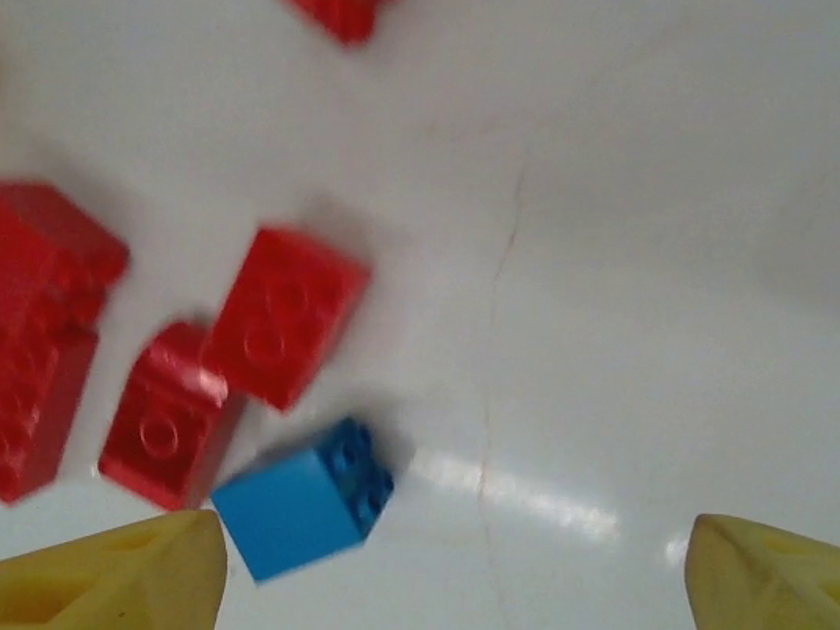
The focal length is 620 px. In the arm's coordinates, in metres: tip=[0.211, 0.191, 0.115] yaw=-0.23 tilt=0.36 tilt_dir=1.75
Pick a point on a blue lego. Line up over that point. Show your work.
Blue lego: pixel (306, 506)
Spot straight below the gripper: (503, 385)
Gap right in the image ≈ -0.054 m
Gap up in the image ≈ -0.030 m
Image right, in the arm's axes = (cos(yaw), sin(yaw)) = (cos(-0.23), sin(-0.23)) = (0.974, -0.228)
Image up, in the arm's axes = (-sin(yaw), cos(yaw)) = (0.228, 0.974)
Move = gap right * image right + gap up * image up = -0.054 * (0.974, -0.228) + (-0.030) * (0.228, 0.974) = (-0.059, -0.017) m
Goal = tip + move = (0.211, 0.191) + (-0.059, -0.017) = (0.152, 0.174) m
Distance to move = sqrt((-0.059)^2 + (-0.017)^2) = 0.061 m
Lined up to begin with (within 0.02 m)? 0.061 >= 0.02, so no
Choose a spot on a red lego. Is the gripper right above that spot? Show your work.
Red lego: pixel (177, 412)
Spot straight below the gripper: (503, 385)
Gap right in the image ≈ -0.099 m
Gap up in the image ≈ -0.008 m
Image right, in the arm's axes = (cos(yaw), sin(yaw)) = (cos(-0.23), sin(-0.23)) = (0.974, -0.228)
Image up, in the arm's axes = (-sin(yaw), cos(yaw)) = (0.228, 0.974)
Move = gap right * image right + gap up * image up = -0.099 * (0.974, -0.228) + (-0.008) * (0.228, 0.974) = (-0.098, 0.015) m
Goal = tip + move = (0.211, 0.191) + (-0.098, 0.015) = (0.113, 0.206) m
Distance to move = sqrt((-0.098)^2 + 0.015^2) = 0.099 m
Lined up (within 0.02 m)? 0.099 >= 0.02, so no
